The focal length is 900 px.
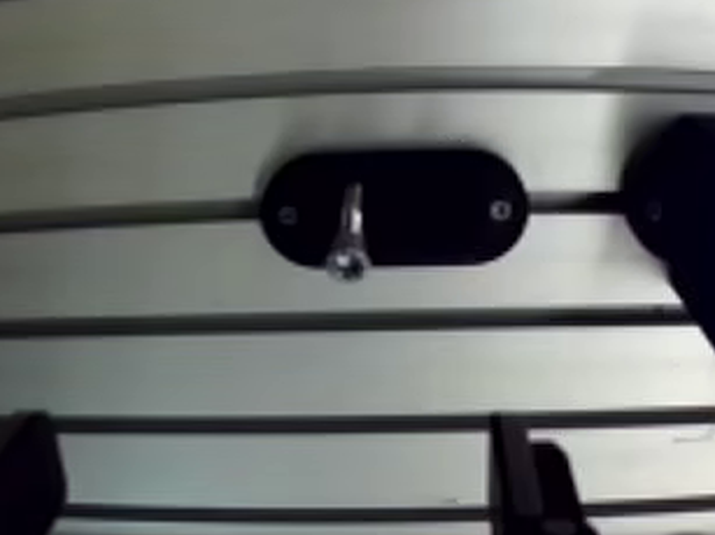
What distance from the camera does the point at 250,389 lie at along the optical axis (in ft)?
1.274

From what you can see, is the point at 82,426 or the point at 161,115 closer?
the point at 161,115

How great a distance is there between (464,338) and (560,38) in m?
0.131

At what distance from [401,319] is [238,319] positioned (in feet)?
0.230

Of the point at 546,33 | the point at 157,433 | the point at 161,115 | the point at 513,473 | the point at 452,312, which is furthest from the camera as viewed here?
the point at 157,433

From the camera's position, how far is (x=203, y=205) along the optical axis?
0.368 meters

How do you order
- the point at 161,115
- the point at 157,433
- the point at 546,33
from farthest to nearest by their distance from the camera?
the point at 157,433
the point at 161,115
the point at 546,33

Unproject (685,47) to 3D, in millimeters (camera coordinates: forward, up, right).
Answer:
(324, 87, 126)

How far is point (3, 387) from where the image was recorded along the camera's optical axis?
397mm

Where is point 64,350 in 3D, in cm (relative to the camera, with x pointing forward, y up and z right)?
(38.8, -3.6, -13.3)

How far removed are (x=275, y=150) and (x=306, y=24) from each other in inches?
2.02

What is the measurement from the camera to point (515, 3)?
32.4cm

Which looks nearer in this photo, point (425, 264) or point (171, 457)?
point (425, 264)

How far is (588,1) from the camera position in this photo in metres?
0.321

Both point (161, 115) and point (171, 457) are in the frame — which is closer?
point (161, 115)

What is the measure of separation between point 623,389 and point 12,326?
278mm

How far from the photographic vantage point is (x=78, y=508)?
42.1 centimetres

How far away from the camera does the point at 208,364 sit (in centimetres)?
38.6

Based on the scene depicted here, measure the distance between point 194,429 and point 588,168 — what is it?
20.9 centimetres

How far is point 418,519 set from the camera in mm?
409

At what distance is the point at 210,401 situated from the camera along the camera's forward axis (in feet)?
1.286

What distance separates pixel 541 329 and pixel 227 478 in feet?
0.525

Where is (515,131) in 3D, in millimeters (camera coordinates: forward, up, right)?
(342, 53, 61)
